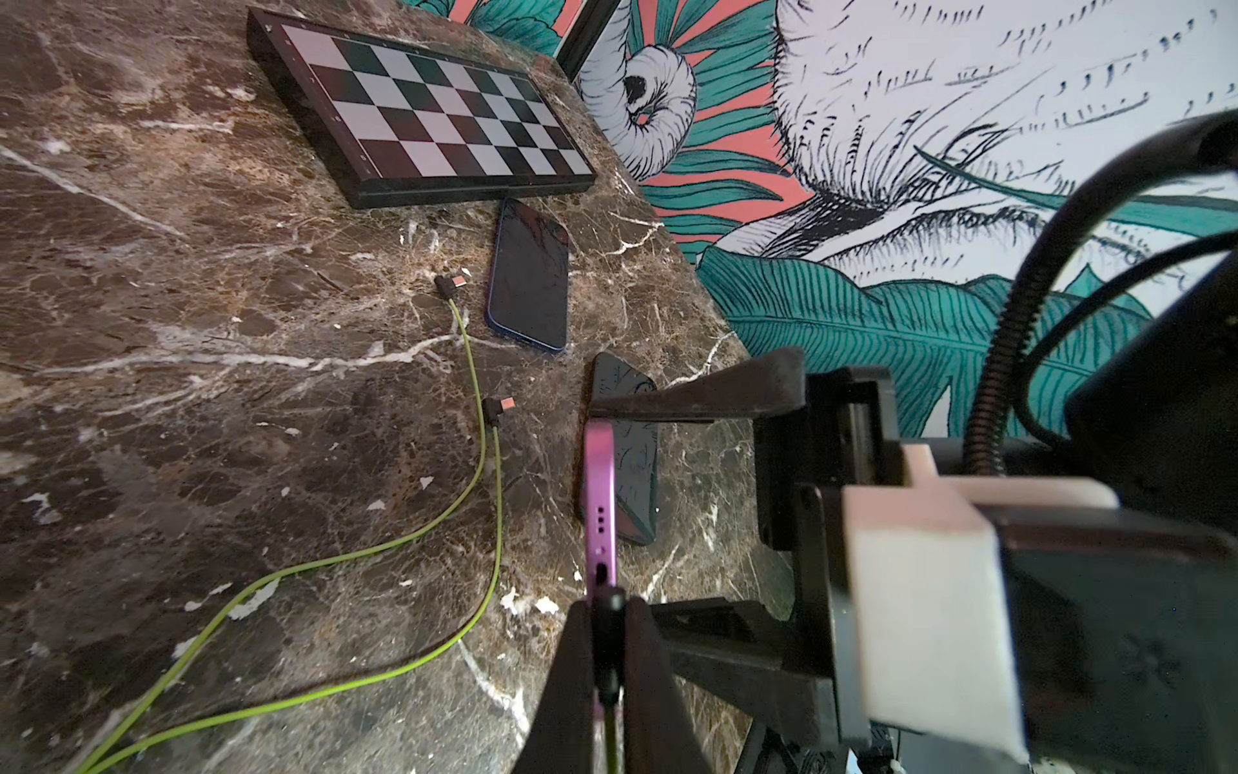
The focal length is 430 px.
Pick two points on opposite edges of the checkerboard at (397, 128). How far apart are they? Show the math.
True size ≈ 28.5 cm
Endpoints: (285, 102), (595, 176)
Apparent size = sqrt((595 - 285)^2 + (176 - 102)^2) = 319 px
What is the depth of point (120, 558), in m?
0.166
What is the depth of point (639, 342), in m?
0.449
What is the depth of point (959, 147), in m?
0.472
